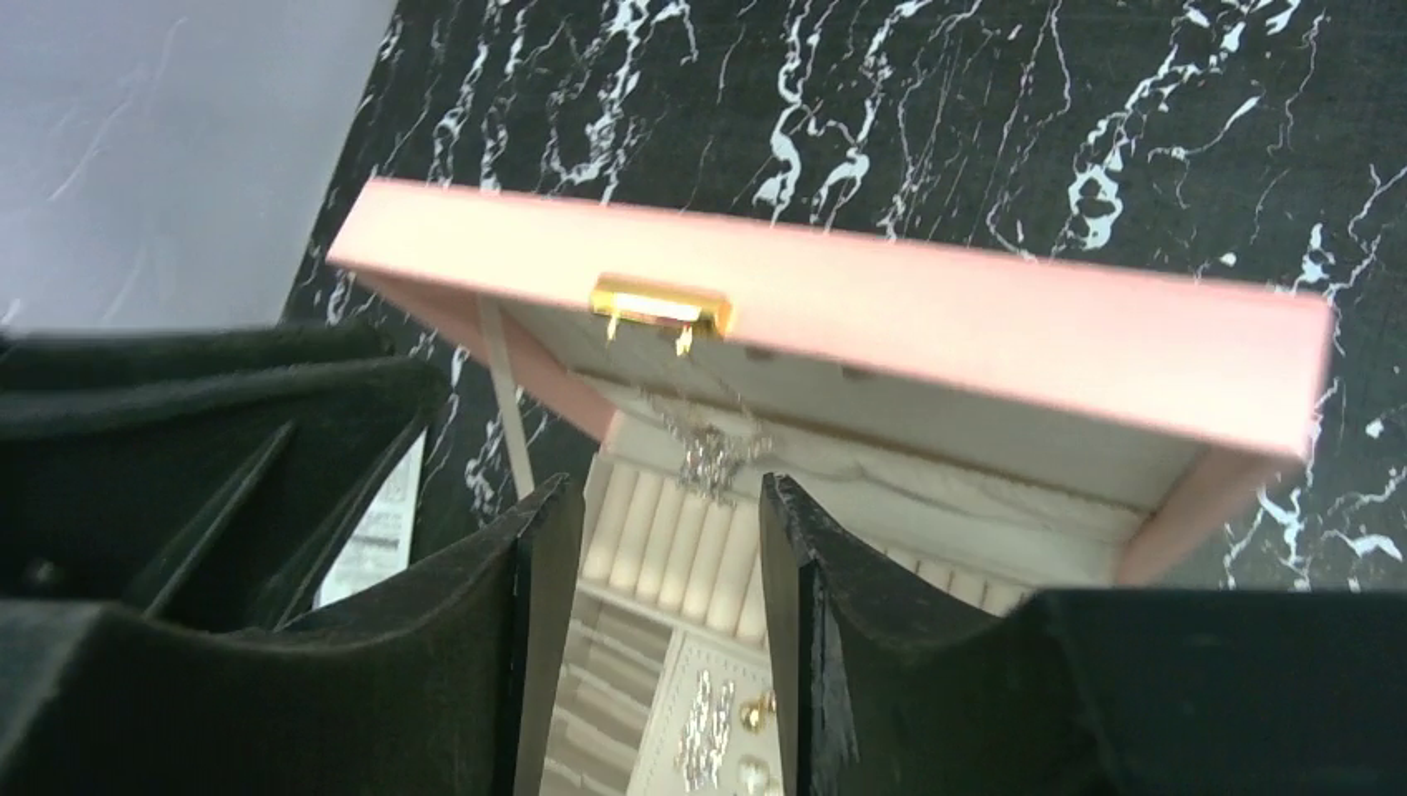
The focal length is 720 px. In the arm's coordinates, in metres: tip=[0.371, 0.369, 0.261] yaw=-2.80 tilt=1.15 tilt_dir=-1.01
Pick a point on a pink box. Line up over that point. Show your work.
Pink box: pixel (999, 440)
Spot straight below the gripper: (890, 538)
Gap right in the picture ~ 0.061 m
Gap up in the picture ~ 0.021 m
Picture right, in the arm's axes = (cos(yaw), sin(yaw)) = (cos(-2.80), sin(-2.80)) = (-0.942, -0.335)
Picture up, in the arm's axes = (-sin(yaw), cos(yaw)) = (0.335, -0.942)
Move = gap right * picture right + gap up * picture up = 0.061 * (-0.942, -0.335) + 0.021 * (0.335, -0.942) = (-0.050, -0.040) m
New position = tip + move = (0.371, 0.369) + (-0.050, -0.040) = (0.321, 0.329) m
Distance to move = sqrt((-0.050)**2 + (-0.040)**2) = 0.064 m
Lined up before moving (within 0.02 m)? 0.064 >= 0.02, so no
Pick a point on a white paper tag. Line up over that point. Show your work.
White paper tag: pixel (374, 556)
Spot straight below the gripper: (890, 538)
Gap right in the picture ~ -0.347 m
Gap up in the picture ~ -0.004 m
Picture right, in the arm's axes = (cos(yaw), sin(yaw)) = (cos(-2.80), sin(-2.80)) = (-0.942, -0.335)
Picture up, in the arm's axes = (-sin(yaw), cos(yaw)) = (0.335, -0.942)
Move = gap right * picture right + gap up * picture up = -0.347 * (-0.942, -0.335) + (-0.004) * (0.335, -0.942) = (0.326, 0.120) m
New position = tip + move = (0.371, 0.369) + (0.326, 0.120) = (0.697, 0.489) m
Distance to move = sqrt(0.326**2 + 0.120**2) = 0.347 m
Lined up before moving (within 0.02 m)? 0.347 >= 0.02, so no
